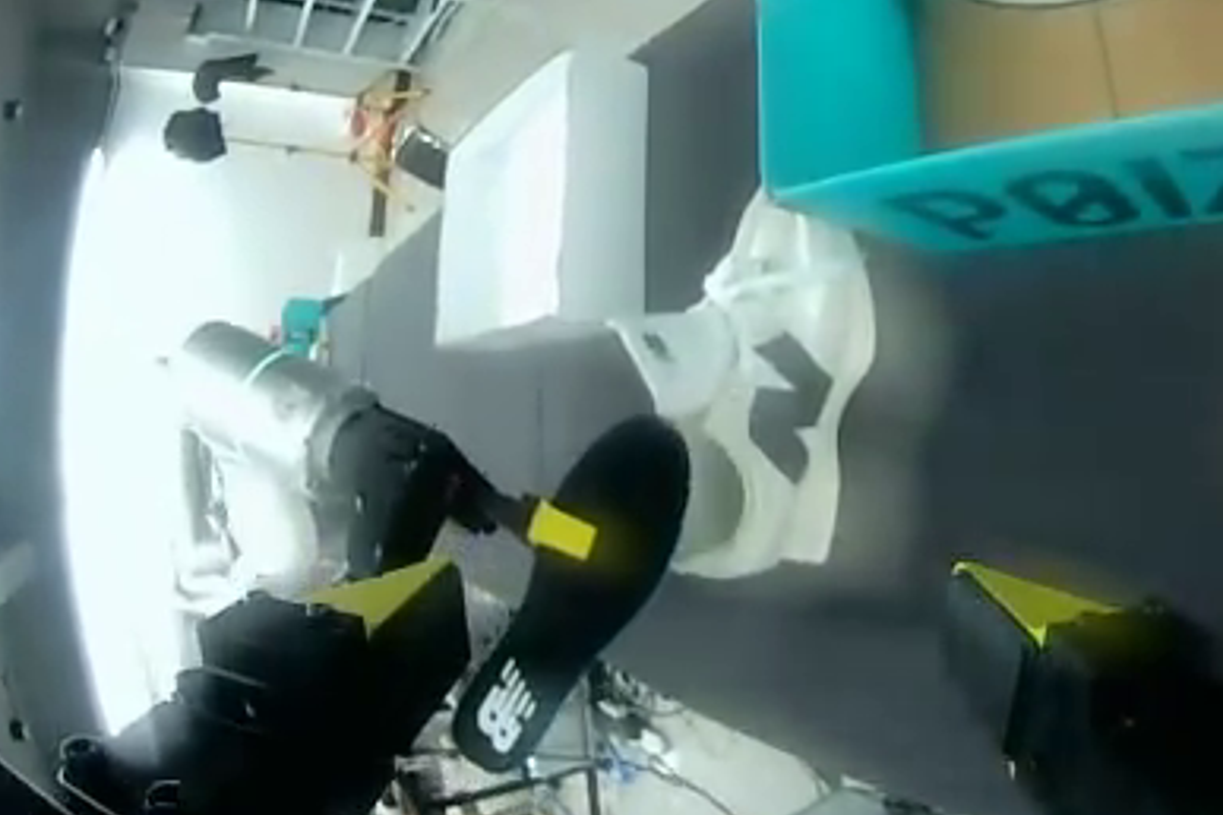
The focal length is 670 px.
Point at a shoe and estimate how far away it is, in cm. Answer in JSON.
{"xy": [760, 364], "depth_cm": 43.1}
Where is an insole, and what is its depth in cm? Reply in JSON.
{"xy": [627, 484], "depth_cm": 40.1}
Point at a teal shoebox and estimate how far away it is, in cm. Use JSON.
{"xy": [867, 143], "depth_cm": 37.9}
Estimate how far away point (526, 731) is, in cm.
33.3
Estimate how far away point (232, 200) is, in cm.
365.8
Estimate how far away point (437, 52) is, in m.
4.21
